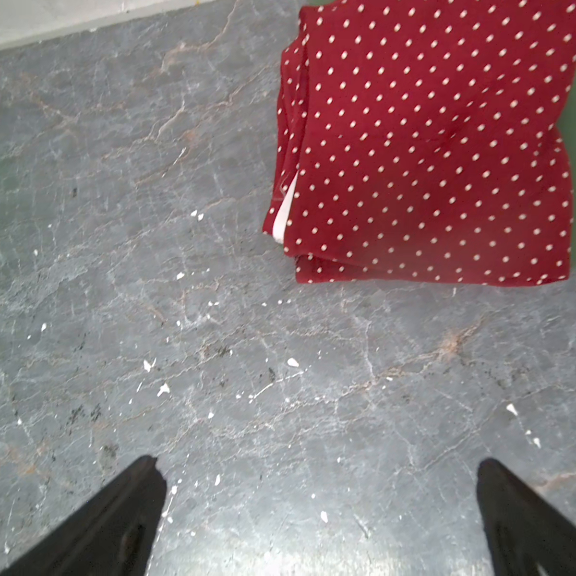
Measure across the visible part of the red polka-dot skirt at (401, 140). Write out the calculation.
Actual size ≈ 19.5 cm
Edges: (277, 139), (563, 143)
Size in the image = √((563 - 277)² + (143 - 139)²) = 286 px
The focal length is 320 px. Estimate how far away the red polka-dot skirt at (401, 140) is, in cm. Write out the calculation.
Depth = focal length · actual size / size in the image = 320 · 19.5 / 286 = 21.8 cm
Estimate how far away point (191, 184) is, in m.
0.29
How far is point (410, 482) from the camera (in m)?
0.23
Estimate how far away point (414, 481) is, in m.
0.23
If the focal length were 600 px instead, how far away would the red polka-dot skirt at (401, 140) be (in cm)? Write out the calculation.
Depth = focal length · actual size / size in the image = 600 · 19.5 / 286 = 40.9 cm
